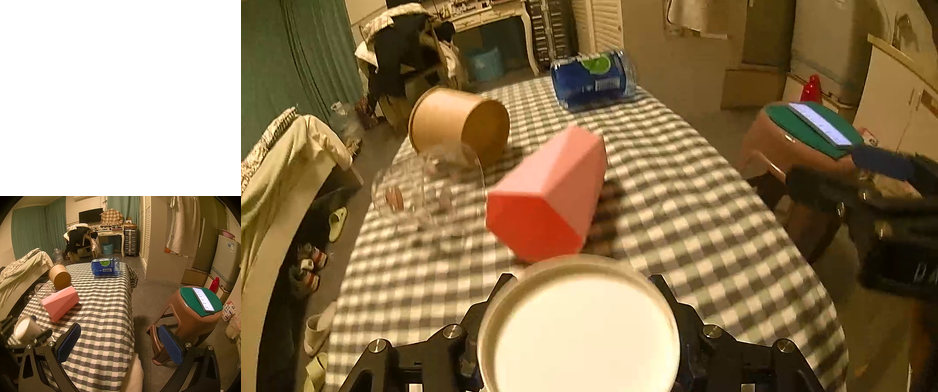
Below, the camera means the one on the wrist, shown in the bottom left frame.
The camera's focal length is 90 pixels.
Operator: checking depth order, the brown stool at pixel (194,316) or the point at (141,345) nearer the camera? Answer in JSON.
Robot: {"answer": "brown stool at pixel (194,316)"}
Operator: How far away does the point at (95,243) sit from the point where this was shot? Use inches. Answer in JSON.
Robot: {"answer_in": 66.1}
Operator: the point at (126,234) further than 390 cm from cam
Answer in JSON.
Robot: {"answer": false}
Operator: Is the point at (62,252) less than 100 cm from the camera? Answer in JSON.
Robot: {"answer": false}
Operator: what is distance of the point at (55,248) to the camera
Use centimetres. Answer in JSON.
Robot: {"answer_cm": 256.6}
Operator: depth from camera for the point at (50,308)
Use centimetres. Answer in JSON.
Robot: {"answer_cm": 16.9}
